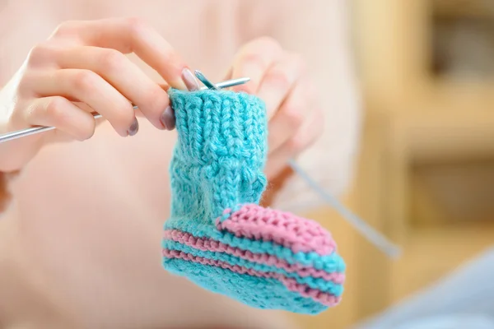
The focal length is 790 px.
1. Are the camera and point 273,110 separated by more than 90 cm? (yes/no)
no
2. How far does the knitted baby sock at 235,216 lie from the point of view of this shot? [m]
0.380 m
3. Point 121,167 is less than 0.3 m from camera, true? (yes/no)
no
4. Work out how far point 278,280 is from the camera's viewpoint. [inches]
14.5 in
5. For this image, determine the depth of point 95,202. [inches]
21.6 in
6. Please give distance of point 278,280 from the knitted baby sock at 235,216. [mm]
37 mm
